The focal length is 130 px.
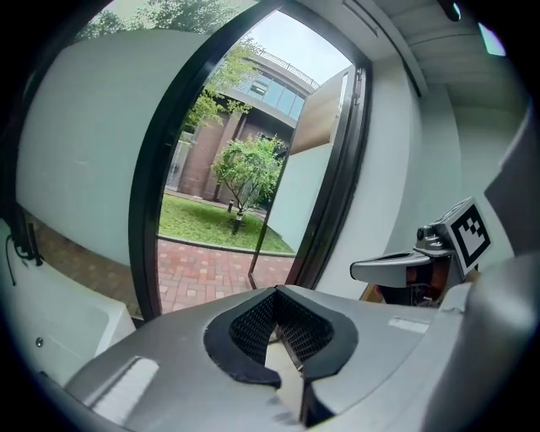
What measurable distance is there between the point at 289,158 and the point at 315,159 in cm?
43.4

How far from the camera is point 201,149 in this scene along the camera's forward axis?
5.595 metres

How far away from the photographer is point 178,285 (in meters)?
1.058

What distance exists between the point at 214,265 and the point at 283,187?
1407 mm

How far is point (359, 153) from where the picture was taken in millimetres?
624

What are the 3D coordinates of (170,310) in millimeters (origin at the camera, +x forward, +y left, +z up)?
(770, 872, -804)

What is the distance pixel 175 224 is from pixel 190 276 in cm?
161.4

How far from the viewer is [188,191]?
5905mm

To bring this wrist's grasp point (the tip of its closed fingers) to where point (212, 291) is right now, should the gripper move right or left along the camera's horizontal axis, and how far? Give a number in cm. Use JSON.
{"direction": "left", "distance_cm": 65.9}

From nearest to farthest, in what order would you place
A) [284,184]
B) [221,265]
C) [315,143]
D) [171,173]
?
1. [315,143]
2. [284,184]
3. [221,265]
4. [171,173]

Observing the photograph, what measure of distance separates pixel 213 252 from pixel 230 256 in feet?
0.990

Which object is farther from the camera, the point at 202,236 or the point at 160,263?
the point at 202,236

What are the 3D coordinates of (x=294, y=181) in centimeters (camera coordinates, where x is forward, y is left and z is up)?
(110.1, -19.2, 31.1)

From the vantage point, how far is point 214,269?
1.560m

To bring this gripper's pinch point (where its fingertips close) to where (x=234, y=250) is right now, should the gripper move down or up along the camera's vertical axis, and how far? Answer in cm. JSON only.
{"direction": "down", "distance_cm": 55.6}

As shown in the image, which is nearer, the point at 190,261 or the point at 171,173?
the point at 190,261

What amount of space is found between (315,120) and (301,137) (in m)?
0.214

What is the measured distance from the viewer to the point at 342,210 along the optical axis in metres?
0.675

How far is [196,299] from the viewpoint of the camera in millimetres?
999

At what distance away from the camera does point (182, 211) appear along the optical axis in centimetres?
320.3

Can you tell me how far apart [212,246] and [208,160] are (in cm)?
561.3

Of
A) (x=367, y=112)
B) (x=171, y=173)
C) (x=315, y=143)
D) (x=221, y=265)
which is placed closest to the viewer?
(x=367, y=112)

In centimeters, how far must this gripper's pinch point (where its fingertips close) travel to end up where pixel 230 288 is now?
153.2

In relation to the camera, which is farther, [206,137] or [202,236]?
[206,137]

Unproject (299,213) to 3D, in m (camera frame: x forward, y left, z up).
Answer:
(0.952, -0.202, 0.021)

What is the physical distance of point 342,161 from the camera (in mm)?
673

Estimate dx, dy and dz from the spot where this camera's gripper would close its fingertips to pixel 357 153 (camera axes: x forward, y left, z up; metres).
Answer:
(0.510, -0.489, 0.426)
